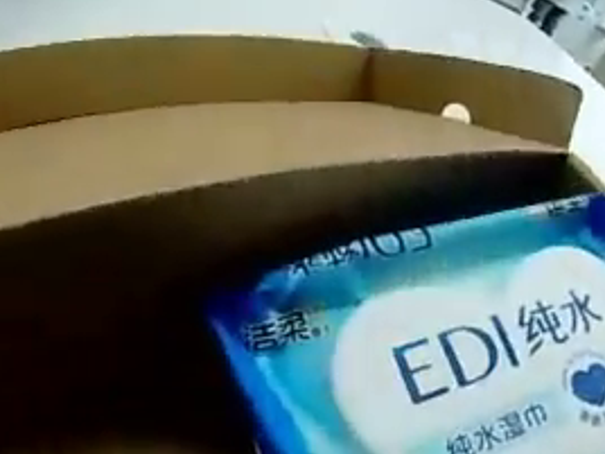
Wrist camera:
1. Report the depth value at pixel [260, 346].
124 mm
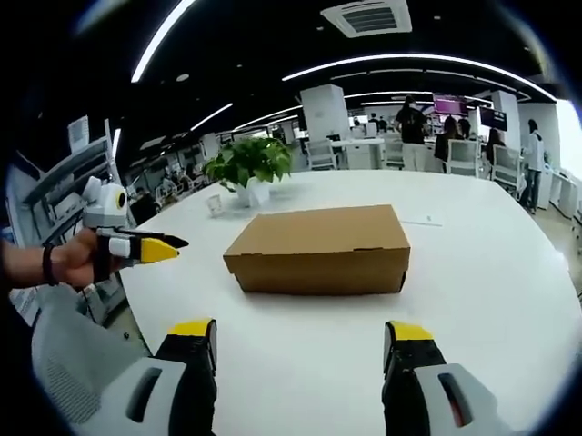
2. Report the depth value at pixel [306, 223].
350 mm
